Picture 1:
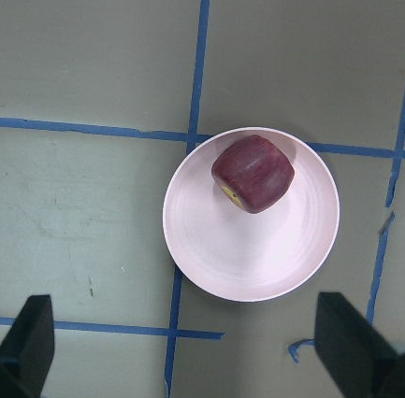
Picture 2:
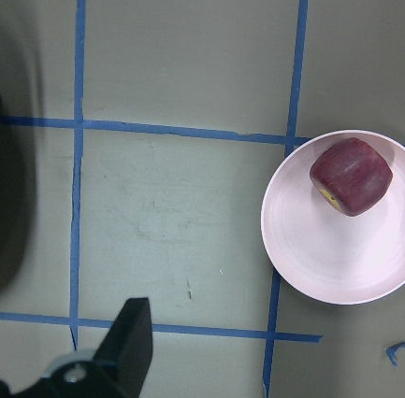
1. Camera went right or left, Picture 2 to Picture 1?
right
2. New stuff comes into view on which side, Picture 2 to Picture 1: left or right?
right
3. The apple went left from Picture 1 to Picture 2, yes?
no
